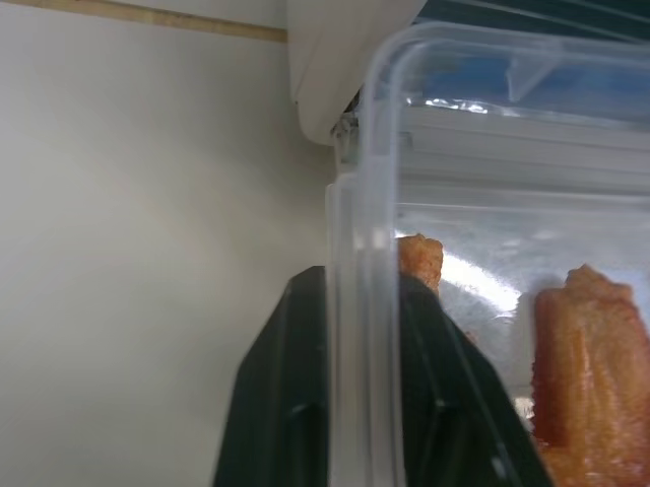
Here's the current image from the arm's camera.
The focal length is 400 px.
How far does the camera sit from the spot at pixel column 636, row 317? roughly 11.5 centimetres
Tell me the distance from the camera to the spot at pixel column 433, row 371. roughly 6.3 centimetres
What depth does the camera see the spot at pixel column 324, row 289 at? roughly 7.8 centimetres
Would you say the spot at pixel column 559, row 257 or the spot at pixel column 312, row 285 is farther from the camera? the spot at pixel column 559, row 257
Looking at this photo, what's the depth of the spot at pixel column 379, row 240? roughly 8.1 centimetres
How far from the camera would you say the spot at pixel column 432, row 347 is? roughly 6.7 centimetres
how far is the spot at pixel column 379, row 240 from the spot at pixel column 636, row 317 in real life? roughly 8.9 centimetres
